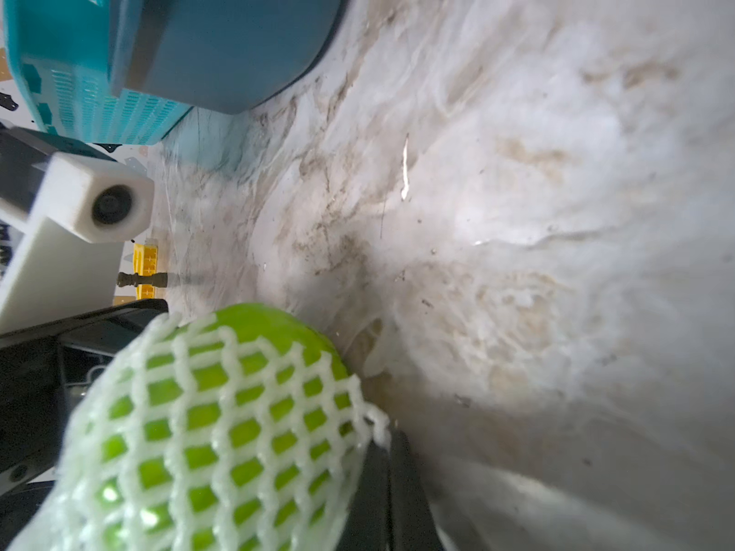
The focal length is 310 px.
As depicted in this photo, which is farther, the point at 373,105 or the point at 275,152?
the point at 275,152

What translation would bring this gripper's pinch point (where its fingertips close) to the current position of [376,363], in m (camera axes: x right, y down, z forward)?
(-0.004, -0.022, 0.013)

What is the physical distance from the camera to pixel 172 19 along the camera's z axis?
0.106m

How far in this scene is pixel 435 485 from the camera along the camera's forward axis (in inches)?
3.46

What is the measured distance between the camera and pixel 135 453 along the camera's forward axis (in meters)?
0.074

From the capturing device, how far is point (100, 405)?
0.081m

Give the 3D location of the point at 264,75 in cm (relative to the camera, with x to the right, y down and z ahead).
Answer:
(-4.5, -8.4, 14.2)

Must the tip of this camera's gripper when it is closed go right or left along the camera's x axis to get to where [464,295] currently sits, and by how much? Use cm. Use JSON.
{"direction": "right", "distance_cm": 1.9}

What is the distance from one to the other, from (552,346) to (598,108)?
1.84 inches

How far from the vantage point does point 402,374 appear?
0.324 ft

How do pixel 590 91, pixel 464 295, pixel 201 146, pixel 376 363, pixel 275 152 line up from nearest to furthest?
pixel 590 91
pixel 464 295
pixel 376 363
pixel 275 152
pixel 201 146

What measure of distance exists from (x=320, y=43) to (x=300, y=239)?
7.8cm

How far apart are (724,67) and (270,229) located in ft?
0.563

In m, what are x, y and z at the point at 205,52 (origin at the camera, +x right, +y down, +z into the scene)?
(-0.062, -0.081, 0.124)

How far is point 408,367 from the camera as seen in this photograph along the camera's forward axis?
9.7cm

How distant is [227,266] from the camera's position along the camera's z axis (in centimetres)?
22.8

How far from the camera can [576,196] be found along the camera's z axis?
0.202 ft

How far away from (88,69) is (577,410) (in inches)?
12.18

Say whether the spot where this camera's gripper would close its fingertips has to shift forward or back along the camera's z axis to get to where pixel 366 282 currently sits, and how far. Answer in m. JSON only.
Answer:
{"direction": "forward", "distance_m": 0.018}

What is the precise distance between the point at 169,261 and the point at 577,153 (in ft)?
1.431

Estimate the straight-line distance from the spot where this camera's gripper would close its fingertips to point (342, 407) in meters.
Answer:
0.020

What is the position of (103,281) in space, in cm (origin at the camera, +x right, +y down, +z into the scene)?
(-12.4, 0.3, 15.6)

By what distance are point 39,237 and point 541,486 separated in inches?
7.28

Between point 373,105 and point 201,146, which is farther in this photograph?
point 201,146

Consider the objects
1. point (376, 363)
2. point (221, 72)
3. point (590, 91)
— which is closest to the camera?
point (590, 91)

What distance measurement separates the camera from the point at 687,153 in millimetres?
49

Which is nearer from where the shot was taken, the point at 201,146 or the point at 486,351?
the point at 486,351
